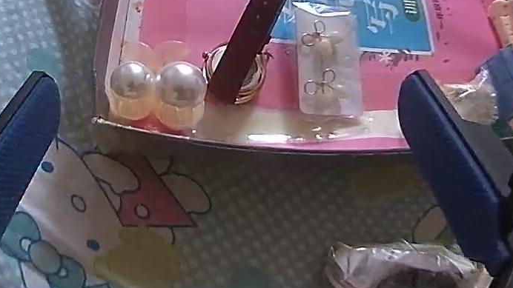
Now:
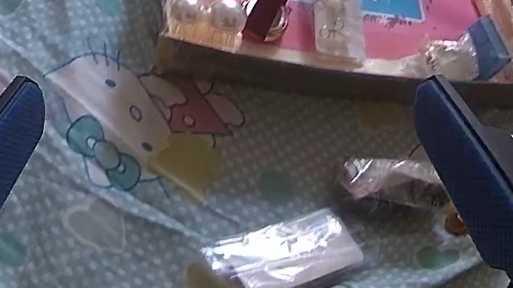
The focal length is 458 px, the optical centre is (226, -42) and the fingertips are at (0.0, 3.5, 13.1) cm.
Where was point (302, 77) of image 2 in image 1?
[280, 156]
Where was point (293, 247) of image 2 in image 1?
out of view
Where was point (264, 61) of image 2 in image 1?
[230, 146]
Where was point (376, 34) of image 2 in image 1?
[376, 77]
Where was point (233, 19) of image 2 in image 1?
[190, 89]
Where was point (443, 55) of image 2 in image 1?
[458, 104]
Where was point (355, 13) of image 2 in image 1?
[349, 56]
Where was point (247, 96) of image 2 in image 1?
[214, 173]
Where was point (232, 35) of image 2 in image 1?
[189, 110]
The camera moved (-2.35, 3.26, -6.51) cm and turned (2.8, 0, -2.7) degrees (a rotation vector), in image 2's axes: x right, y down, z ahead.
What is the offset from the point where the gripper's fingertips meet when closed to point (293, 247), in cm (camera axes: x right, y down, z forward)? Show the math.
Match in image 1: out of view, so can't triangulate
Estimated depth ~ 19.0 cm
Right of the camera ~ 3.3 cm
Down from the camera ~ 14.1 cm
From the fingertips = (right, down, depth) - fingertips = (3.3, 14.1, 19.0) - (0.0, 3.5, 13.1) = (3.3, 10.6, 5.9) cm
Between the fingers? no
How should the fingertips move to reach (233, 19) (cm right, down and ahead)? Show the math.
Match in image 1: (190, 89)
Lens distortion: small
With the camera's turn undone = (190, 89) rotated by (-2.8, 0, 2.7) degrees = (183, 112)
Disparity in y = 112 - 19 = 93 px
Pixels from centre = 112 - (-42) = 154 px
Depth = (focal length * move down - pixels from centre * move ahead) / disparity = (458 * 3.26 - 154 * (-6.51)) / 93 = (1493.08 - (-1002.54)) / 93 = 2495.62 / 93 = 26.8 cm
Right of the camera = (x - centre x) * depth / focal length = (233 - 226) * 26.8 / 458 = 0.4 cm
Down from the camera = (y - centre y) * depth / focal length = (19 - (-42)) * 26.8 / 458 = 3.6 cm
From the fingertips = (right, down, depth) - fingertips = (0.4, 3.6, 26.8) - (0.0, 3.5, 13.1) = (0.4, 0.1, 13.7) cm
Between the fingers? no
